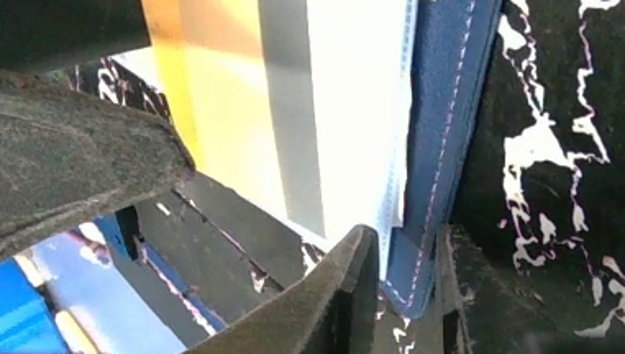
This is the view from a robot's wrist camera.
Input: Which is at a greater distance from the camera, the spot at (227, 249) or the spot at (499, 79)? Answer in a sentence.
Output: Seen from the camera, of the spot at (227, 249) and the spot at (499, 79) the further one is the spot at (227, 249).
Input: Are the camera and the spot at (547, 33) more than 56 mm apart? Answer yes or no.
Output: Yes.
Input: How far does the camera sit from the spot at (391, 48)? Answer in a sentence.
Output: The spot at (391, 48) lies at roughly 128 mm from the camera.
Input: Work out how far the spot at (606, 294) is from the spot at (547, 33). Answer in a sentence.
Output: A straight line from the spot at (606, 294) to the spot at (547, 33) would be 48 mm long.
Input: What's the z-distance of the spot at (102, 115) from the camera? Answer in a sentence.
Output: The distance from the camera to the spot at (102, 115) is 120 mm.
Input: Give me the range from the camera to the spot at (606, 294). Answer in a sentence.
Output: From the look of it, the spot at (606, 294) is 119 mm from the camera.
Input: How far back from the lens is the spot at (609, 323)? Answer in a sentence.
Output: The depth of the spot at (609, 323) is 122 mm.
